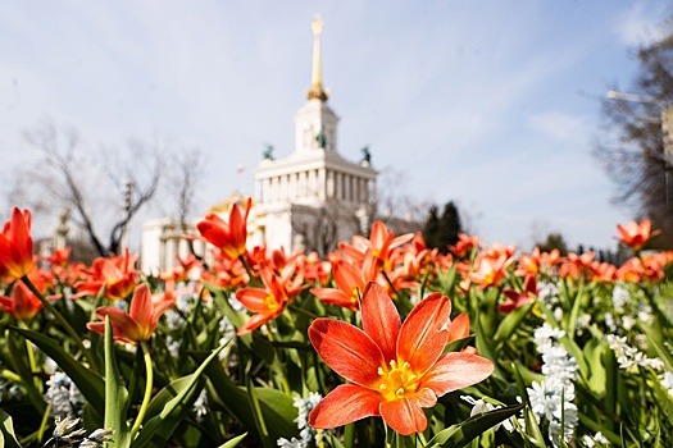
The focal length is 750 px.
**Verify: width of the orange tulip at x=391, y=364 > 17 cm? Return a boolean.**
false

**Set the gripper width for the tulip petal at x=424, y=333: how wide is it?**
Maybe 2.4 cm.

